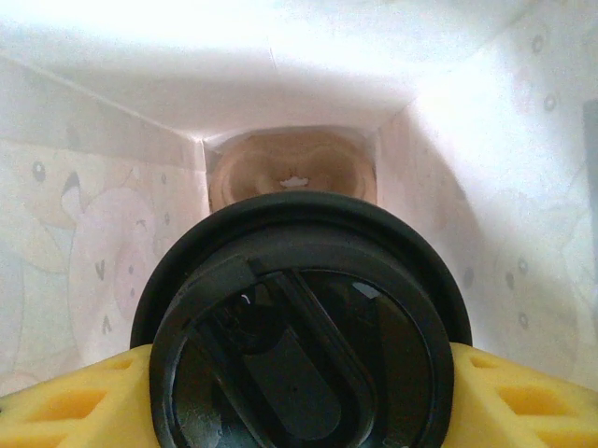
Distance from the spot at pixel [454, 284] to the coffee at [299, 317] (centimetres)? 4.1 cm
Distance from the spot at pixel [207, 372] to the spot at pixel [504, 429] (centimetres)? 5.5 cm
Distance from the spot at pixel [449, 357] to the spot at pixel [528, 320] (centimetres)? 3.6 cm
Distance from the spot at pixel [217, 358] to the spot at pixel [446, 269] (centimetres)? 5.7 cm
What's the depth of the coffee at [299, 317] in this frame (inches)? 2.9 in
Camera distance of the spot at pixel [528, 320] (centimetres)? 9.6 cm
